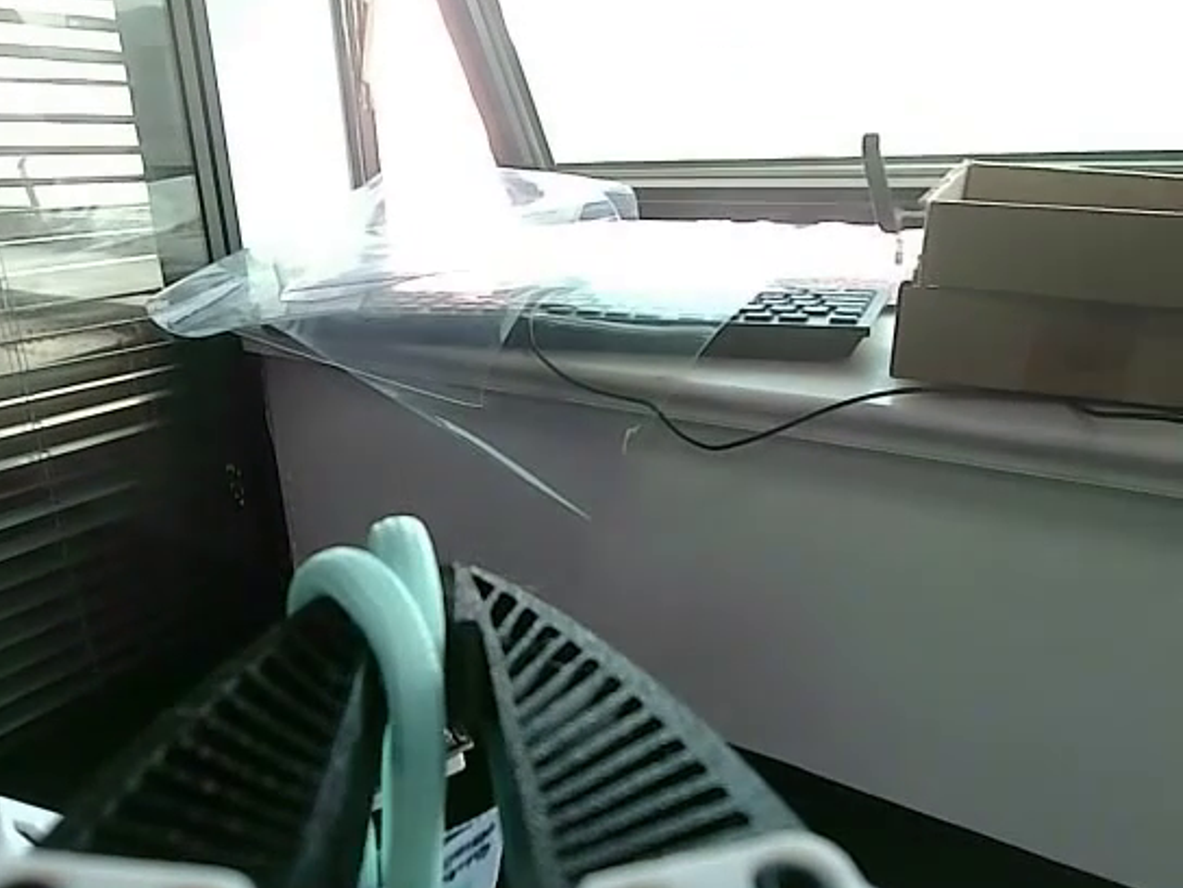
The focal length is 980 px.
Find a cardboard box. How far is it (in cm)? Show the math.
Position in the image: (1088, 351)
Edges: (1035, 393), (1045, 298)
Apparent size = sqrt((1045 - 1035)**2 + (393 - 298)**2) = 96 px
True size ~ 4.8 cm
Depth = focal length * true size / apparent size = 980 * 4.8 / 96 = 49.0 cm
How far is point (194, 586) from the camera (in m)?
0.934
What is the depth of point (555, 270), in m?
0.750
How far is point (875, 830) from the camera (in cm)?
59.8
